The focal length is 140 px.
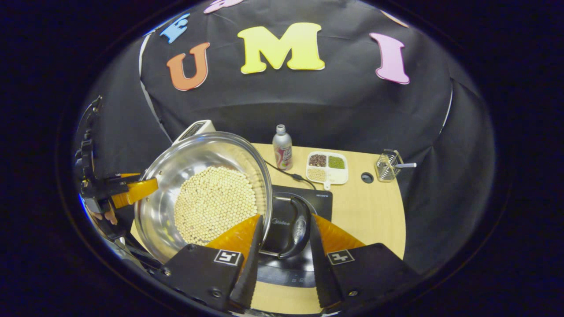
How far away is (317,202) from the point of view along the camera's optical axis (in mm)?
372

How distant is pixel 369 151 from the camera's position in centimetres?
66.2

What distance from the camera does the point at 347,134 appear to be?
0.62 m

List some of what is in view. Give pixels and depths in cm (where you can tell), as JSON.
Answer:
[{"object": "pot", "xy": [198, 152], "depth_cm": 22.2}, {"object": "power cable", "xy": [293, 175]}, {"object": "black induction cooktop", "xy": [319, 202], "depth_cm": 37.1}, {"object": "small wire basket", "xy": [387, 165]}, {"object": "bottle", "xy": [282, 147], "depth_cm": 44.7}]

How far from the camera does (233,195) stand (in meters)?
0.20

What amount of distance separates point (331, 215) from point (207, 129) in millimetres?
602

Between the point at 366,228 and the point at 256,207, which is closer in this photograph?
the point at 256,207

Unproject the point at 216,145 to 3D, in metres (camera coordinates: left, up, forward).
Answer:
(0.110, 0.030, 0.214)

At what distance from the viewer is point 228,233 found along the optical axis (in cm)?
9.7

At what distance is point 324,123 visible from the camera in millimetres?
613

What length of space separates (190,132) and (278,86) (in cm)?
45.2

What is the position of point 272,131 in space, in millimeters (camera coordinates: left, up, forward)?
(51, 177, 710)

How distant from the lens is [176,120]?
29.33 inches

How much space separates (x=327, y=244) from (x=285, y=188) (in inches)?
13.52

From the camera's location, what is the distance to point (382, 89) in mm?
406

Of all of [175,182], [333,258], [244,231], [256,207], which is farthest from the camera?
[175,182]

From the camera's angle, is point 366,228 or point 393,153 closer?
point 366,228

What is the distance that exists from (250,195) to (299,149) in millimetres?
441
